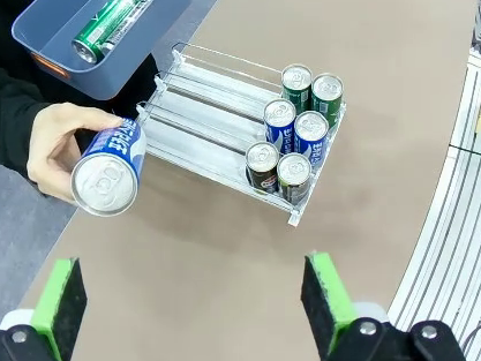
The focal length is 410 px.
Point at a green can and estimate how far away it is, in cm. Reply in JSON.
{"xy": [89, 42], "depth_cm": 60.5}
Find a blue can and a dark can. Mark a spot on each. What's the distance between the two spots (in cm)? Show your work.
Blue can: at (102, 189), depth: about 36.7 cm
Dark can: at (263, 155), depth: about 63.2 cm
Difference in the image plane: about 19.2 cm
Depth difference = 63.2 - 36.7 = 26.5 cm
Total distance = sqrt(difference in the image plane^2 + depth difference^2) = sqrt(19.2^2 + 26.5^2) = 32.7 cm
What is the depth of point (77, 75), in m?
0.558
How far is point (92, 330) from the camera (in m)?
0.682
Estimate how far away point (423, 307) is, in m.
0.685
